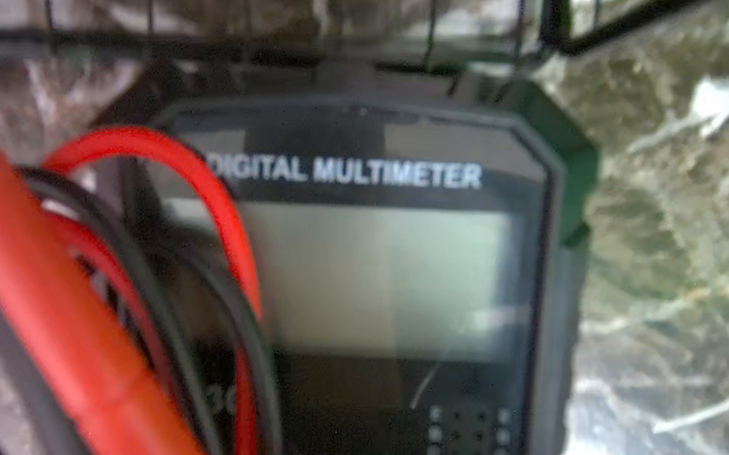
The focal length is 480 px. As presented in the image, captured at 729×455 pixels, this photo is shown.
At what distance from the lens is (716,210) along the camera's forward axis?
0.097 m

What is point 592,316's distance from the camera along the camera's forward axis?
9.6 centimetres

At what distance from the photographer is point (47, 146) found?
0.081m

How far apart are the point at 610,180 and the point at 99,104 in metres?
0.092

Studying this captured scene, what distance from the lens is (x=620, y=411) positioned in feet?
0.322

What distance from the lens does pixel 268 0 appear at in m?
0.083

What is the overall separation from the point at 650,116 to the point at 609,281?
0.028 m

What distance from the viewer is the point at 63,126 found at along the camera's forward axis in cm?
8.1

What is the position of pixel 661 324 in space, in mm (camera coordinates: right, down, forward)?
(56, 18, 97)

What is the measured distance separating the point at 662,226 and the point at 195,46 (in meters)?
0.089

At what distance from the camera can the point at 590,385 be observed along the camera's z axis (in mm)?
97

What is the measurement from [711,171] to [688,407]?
0.140 ft

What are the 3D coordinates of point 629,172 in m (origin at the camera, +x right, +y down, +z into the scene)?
(0.047, -0.009, 0.094)

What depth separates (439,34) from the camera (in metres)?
0.086

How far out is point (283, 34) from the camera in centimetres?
8.3

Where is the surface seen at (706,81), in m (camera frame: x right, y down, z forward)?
(0.059, -0.024, 0.094)
